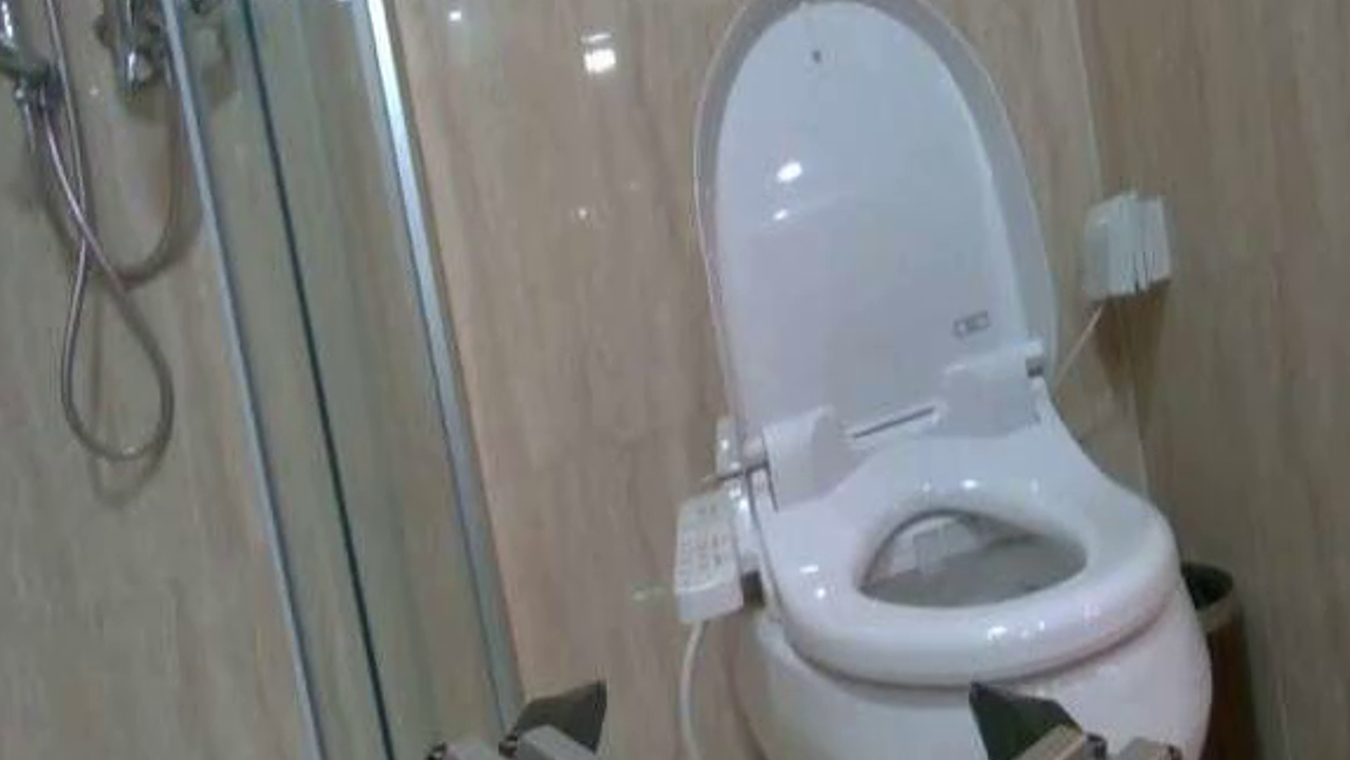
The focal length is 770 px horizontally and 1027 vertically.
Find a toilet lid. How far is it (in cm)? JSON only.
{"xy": [871, 234], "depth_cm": 94.3}
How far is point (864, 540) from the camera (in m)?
0.835
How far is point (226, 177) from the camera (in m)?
0.750
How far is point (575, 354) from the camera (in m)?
1.186
